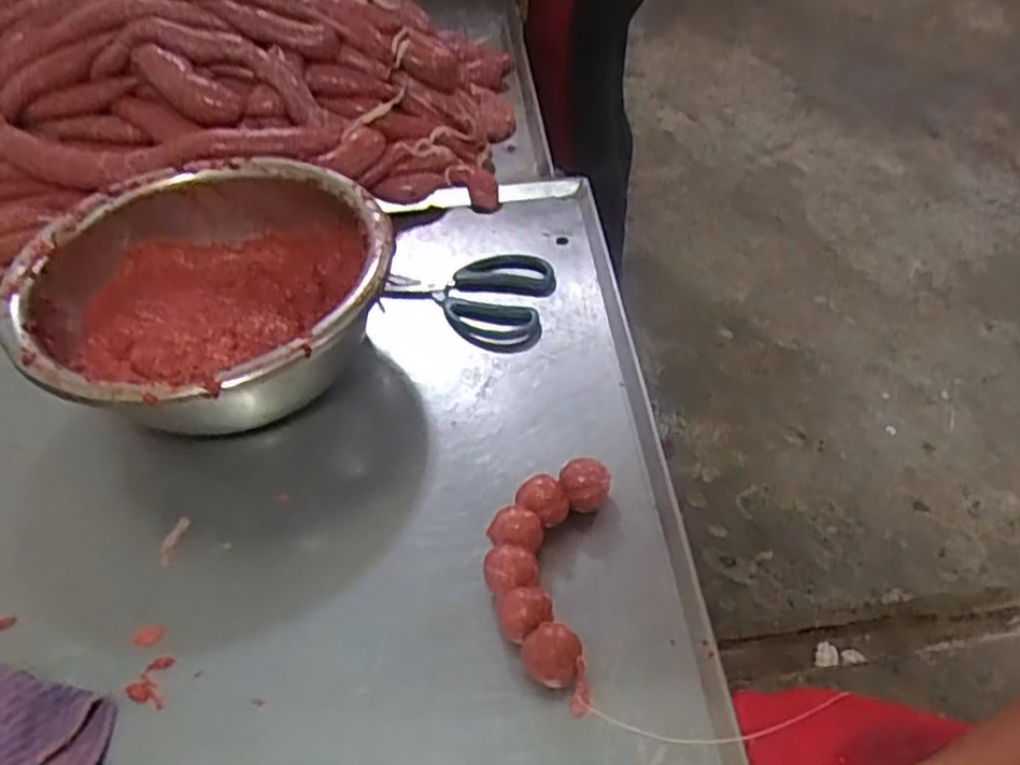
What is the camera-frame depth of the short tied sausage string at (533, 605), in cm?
54.0
